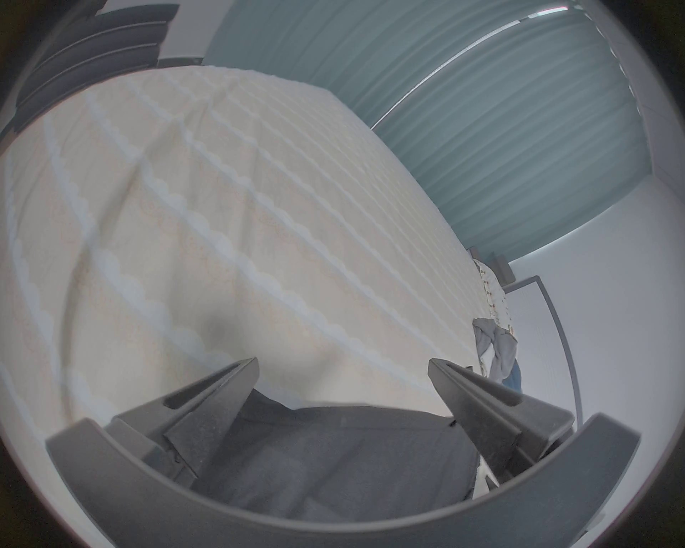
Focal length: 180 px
the spot at (343, 334) depth estimate ... 19.1 cm
measured depth of the spot at (192, 202) ... 13.4 cm
the spot at (395, 177) to the spot at (349, 195) dist ... 43.5 cm
